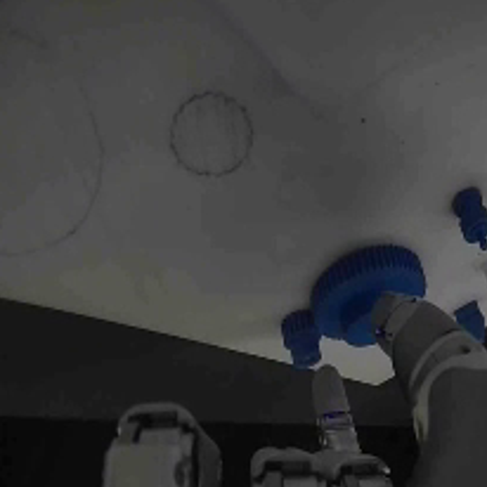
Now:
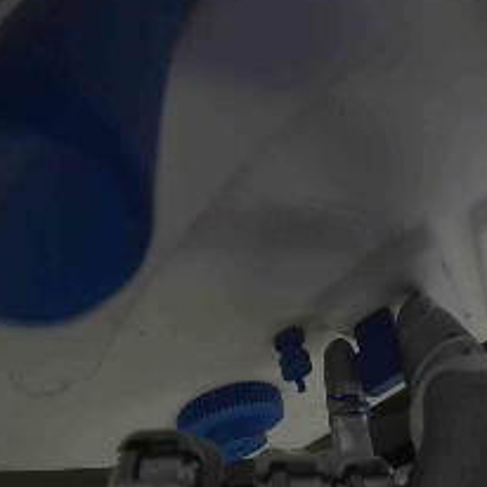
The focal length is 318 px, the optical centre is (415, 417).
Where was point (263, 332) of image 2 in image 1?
[454, 176]
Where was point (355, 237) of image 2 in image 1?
out of view
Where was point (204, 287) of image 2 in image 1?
[447, 85]
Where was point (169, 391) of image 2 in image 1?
[330, 224]
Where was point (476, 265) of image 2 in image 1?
out of view
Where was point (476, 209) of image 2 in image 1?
out of view
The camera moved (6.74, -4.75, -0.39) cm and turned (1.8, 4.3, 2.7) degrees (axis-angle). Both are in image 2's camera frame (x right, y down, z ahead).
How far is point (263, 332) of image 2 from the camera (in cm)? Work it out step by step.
Same point in image 1: (454, 176)
Lens distortion: too large to triangulate
Estimated depth ≈ 12.3 cm
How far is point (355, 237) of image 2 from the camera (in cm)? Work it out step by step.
Same point in image 1: out of view, so can't triangulate
Estimated depth ≈ 10.1 cm
